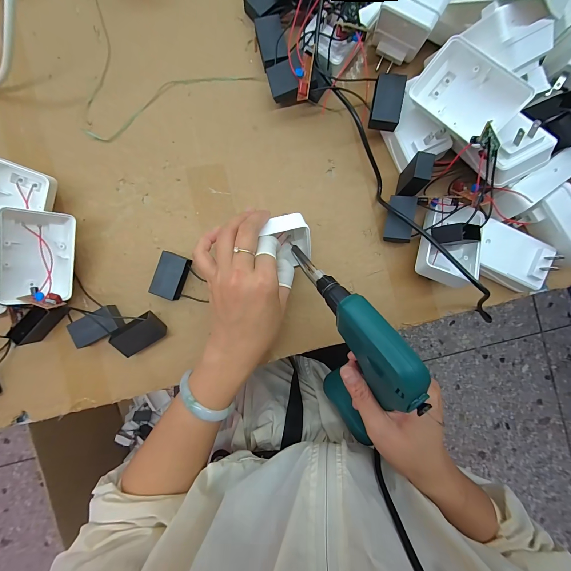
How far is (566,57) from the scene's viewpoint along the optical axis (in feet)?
0.845

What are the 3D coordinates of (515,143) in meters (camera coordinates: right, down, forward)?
(0.215, -0.132, 0.254)

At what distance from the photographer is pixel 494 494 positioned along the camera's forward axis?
0.320m

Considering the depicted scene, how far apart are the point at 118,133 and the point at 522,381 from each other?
1465 mm

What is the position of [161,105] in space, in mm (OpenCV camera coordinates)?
(-143, -208, 313)

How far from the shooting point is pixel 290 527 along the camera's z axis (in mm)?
200

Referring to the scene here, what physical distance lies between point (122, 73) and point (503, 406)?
4.890 ft

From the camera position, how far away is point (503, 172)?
262 mm

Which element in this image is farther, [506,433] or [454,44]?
[506,433]

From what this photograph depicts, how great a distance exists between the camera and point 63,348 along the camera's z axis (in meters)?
0.306

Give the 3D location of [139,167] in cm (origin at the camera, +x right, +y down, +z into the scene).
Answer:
(-16.8, -13.5, 31.1)

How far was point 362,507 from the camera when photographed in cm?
21.2

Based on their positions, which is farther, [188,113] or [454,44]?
[188,113]

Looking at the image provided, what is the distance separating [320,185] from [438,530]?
1.131 ft

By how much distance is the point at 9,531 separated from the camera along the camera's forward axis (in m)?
1.044

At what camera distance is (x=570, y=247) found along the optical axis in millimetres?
277

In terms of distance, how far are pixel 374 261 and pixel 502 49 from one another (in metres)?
0.213

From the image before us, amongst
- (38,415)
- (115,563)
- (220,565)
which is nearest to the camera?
(220,565)

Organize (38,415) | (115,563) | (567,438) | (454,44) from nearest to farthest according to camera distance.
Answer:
(115,563), (454,44), (38,415), (567,438)

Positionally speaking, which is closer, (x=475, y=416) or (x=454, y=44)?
(x=454, y=44)

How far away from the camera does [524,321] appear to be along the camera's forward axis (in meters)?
1.080

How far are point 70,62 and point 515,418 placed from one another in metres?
1.588

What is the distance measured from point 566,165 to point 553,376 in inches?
48.23
